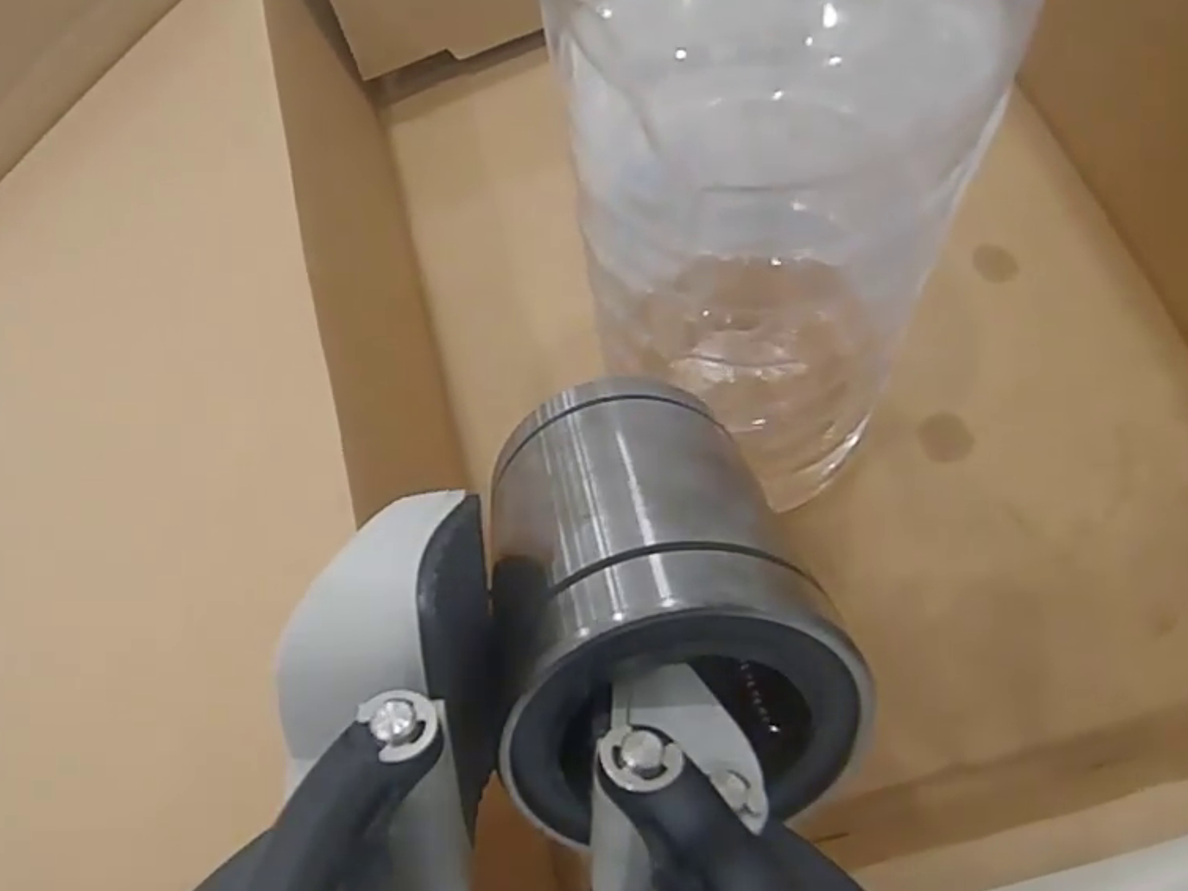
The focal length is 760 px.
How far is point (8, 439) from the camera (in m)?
0.243
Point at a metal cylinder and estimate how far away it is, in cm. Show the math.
Pixel: (636, 533)
Opposite edges: (499, 624), (813, 583)
Size in the image = √((813 - 499)² + (624 - 583)²) = 317 px
Real size ≈ 4.6 cm
Depth = focal length × real size / size in the image = 760 × 4.6 / 317 = 11.0 cm
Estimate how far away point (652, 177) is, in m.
0.100
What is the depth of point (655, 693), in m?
0.102
